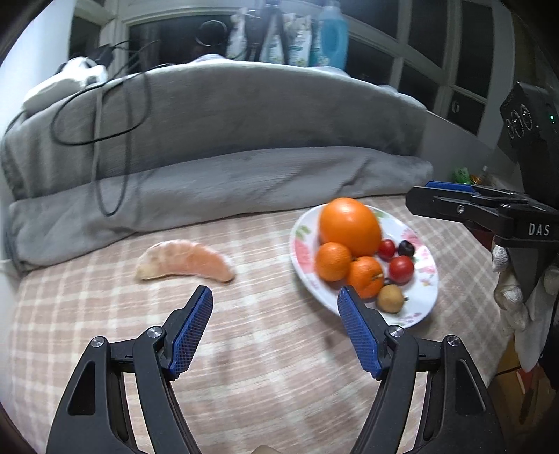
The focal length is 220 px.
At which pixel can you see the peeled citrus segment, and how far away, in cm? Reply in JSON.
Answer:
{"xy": [185, 260], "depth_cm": 20.9}

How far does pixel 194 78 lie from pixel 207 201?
0.523 feet

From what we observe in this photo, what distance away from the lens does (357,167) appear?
1.089 ft

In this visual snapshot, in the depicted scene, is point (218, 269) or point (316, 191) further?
point (316, 191)

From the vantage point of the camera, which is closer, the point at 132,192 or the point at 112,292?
the point at 112,292

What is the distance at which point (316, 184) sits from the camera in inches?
12.40

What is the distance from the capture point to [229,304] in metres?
0.195

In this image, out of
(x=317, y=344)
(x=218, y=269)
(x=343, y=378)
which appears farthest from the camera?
(x=218, y=269)

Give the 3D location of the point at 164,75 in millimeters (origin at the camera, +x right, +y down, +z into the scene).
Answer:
(-132, -186, 179)

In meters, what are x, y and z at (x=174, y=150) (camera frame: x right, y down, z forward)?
(-0.135, -0.109, 0.249)

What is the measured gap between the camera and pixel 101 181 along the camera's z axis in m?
0.215

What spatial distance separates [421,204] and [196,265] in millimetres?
206

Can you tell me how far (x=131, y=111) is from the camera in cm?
18.7

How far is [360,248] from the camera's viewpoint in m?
0.203

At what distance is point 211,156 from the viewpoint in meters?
0.277

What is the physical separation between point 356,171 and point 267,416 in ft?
1.158

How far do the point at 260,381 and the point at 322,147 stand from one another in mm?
323

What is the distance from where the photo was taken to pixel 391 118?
327mm
